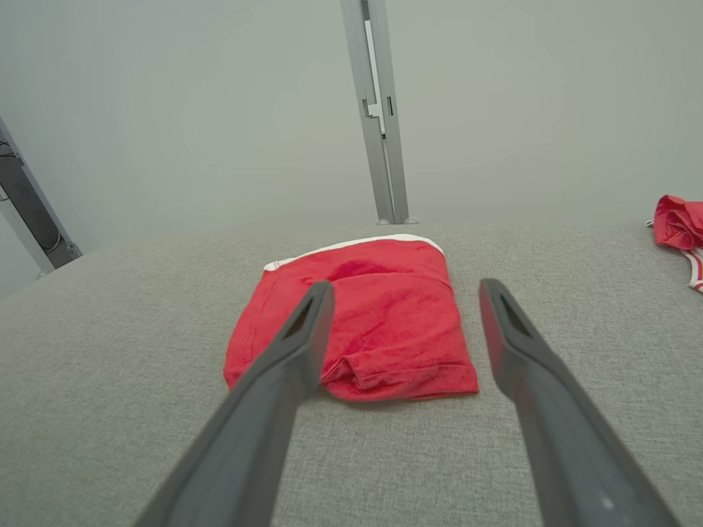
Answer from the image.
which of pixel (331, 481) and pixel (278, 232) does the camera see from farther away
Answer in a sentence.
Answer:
Pixel (278, 232) is the more distant one.
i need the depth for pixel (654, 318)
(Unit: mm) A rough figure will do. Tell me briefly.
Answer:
Estimated at 248 millimetres.
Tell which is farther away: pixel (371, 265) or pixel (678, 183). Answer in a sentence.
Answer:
Pixel (678, 183) is further away.
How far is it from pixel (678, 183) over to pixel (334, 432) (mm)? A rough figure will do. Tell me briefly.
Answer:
Looks like 784 millimetres.
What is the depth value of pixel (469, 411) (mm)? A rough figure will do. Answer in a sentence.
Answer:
It's 219 millimetres away.
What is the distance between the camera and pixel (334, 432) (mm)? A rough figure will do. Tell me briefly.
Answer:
230 millimetres.
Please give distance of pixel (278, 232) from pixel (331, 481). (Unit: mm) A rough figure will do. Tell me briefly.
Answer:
389 millimetres
